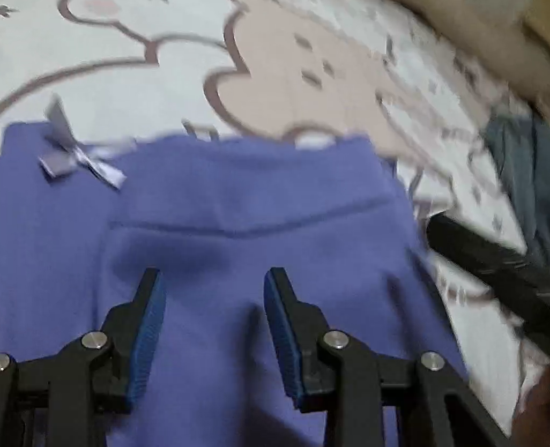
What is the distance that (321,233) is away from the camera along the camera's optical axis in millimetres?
181

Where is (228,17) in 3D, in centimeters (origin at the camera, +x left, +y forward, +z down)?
(5.1, 36.6, -26.8)

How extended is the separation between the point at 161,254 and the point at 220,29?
1.038 feet

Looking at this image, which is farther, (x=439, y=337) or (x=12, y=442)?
(x=439, y=337)

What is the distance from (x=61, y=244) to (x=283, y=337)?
0.101m

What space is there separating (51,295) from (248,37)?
14.22 inches

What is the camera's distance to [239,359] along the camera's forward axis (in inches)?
5.15

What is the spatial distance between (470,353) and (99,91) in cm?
38.6

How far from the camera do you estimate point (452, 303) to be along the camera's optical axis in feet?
0.889

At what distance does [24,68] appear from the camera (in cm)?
17.8

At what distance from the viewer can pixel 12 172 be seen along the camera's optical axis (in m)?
0.121

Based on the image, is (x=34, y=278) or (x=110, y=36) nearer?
(x=34, y=278)

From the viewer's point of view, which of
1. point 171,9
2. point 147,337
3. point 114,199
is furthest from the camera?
point 171,9

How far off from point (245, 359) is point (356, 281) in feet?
0.248

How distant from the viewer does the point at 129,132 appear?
19.8 cm

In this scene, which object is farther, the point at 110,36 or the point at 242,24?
the point at 242,24

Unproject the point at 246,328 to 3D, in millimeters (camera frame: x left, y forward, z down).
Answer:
(11, 139, 46)

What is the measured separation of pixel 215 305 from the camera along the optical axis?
0.139 metres

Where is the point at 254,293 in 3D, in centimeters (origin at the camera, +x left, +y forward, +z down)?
(0.9, 14.8, 3.2)

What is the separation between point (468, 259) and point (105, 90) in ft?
0.840

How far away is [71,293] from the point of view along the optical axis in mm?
113

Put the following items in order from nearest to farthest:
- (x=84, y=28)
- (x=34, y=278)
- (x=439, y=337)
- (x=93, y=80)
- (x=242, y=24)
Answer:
1. (x=34, y=278)
2. (x=439, y=337)
3. (x=93, y=80)
4. (x=84, y=28)
5. (x=242, y=24)

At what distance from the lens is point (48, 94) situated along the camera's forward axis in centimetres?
17.9
